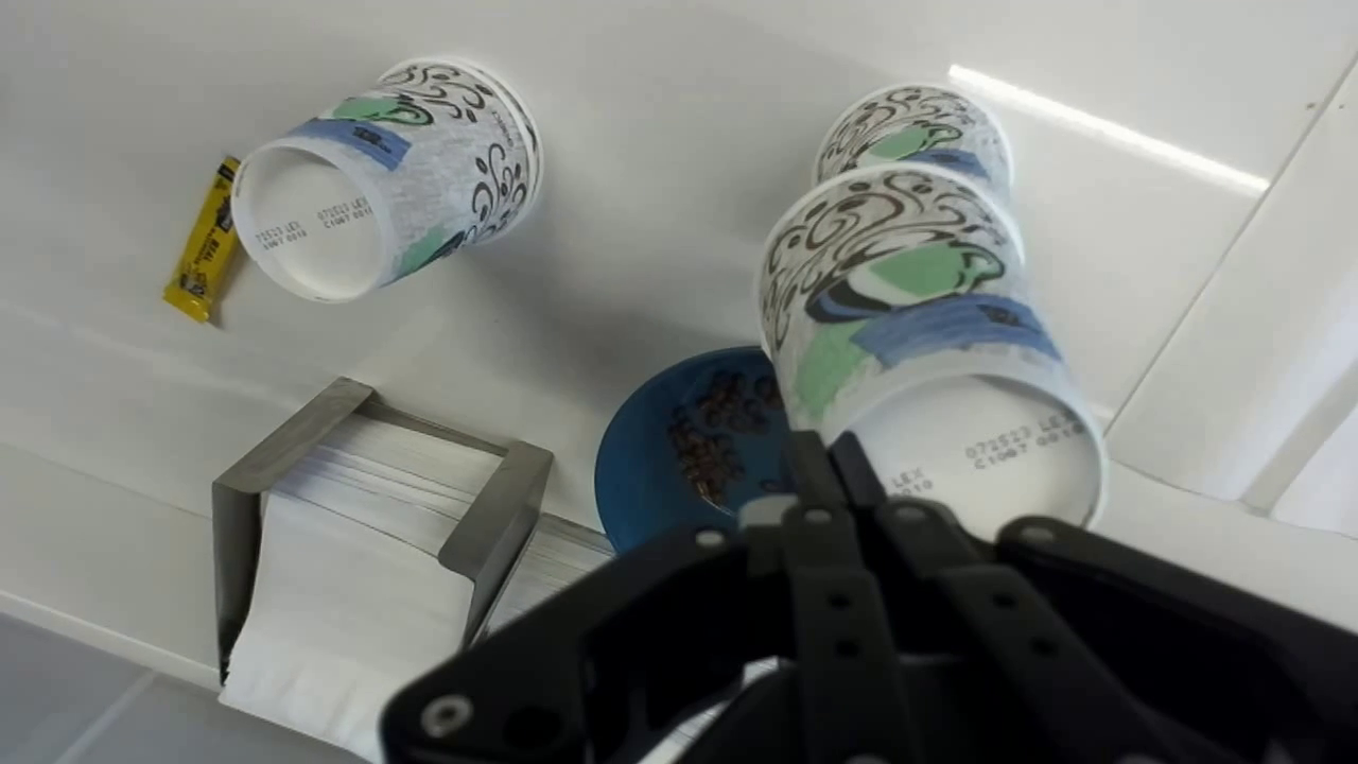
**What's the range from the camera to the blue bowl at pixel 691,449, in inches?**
17.7

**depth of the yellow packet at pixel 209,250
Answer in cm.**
43.9

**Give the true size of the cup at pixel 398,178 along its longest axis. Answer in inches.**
5.5

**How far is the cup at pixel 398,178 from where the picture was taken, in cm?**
28.6

